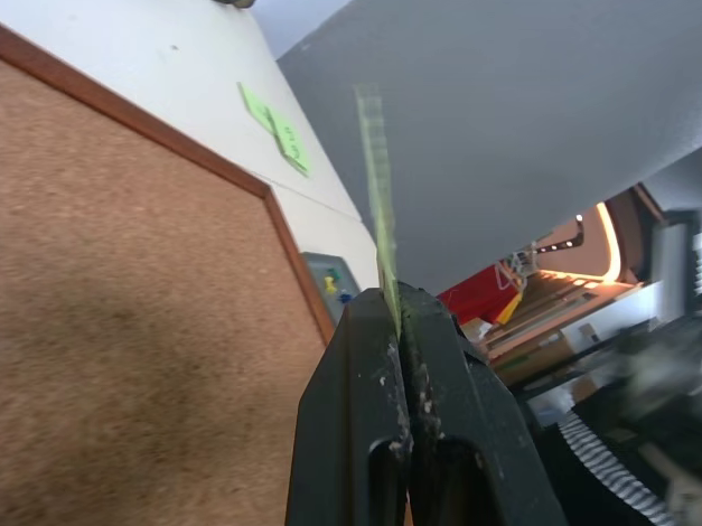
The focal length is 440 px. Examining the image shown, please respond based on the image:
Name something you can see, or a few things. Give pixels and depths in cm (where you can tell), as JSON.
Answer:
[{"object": "small green-headed pushpin", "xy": [333, 273], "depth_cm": 36.5}, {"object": "note", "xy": [376, 206]}]

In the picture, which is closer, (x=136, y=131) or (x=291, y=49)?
(x=136, y=131)

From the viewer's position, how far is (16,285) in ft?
0.373

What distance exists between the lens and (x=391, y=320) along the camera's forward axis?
76mm

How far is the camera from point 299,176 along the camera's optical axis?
0.472 meters

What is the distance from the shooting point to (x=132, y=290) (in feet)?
0.491

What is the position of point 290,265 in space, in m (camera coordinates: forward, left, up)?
(0.283, 0.039, -0.002)

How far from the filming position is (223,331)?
18.2cm

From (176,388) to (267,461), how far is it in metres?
0.047

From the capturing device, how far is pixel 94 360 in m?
0.122

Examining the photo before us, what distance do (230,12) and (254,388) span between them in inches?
23.50

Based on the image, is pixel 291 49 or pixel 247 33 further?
pixel 291 49

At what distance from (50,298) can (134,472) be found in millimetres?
54

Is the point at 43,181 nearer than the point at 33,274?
No

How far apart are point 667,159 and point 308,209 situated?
29.41 inches

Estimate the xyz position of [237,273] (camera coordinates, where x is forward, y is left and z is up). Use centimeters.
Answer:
(21.9, 5.6, -0.5)

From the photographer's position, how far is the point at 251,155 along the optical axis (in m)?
0.369

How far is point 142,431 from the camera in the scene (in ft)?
0.408
